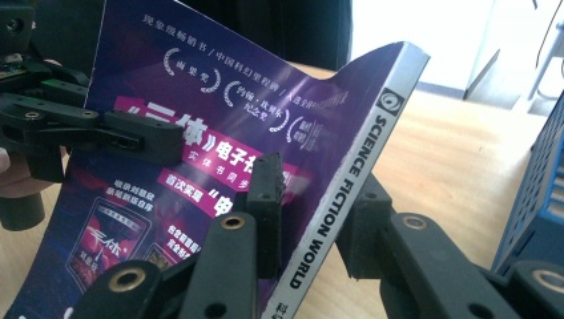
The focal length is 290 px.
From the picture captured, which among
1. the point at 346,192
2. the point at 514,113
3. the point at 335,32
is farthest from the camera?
the point at 335,32

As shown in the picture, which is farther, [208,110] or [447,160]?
[447,160]

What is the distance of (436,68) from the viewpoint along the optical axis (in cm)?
165.9

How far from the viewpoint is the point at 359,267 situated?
7.6 cm

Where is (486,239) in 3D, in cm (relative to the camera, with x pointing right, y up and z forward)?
(17.7, -7.0, 24.8)

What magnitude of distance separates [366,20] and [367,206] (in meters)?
1.958

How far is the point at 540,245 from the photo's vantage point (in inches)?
6.58

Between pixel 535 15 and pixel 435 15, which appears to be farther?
pixel 535 15

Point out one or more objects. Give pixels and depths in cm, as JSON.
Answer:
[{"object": "cover", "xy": [200, 85], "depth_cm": 15.9}]

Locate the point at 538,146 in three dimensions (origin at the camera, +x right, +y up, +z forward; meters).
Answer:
(0.270, 0.013, 0.301)

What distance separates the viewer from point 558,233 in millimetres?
157

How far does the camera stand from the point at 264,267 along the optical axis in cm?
7.6

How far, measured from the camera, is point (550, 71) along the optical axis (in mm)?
1546

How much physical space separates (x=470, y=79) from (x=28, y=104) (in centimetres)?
191.1

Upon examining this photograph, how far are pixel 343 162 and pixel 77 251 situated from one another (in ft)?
0.575

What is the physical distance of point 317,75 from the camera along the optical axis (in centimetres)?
56.1

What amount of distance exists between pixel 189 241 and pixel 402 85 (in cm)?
13.7

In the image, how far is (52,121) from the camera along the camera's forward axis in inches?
5.65
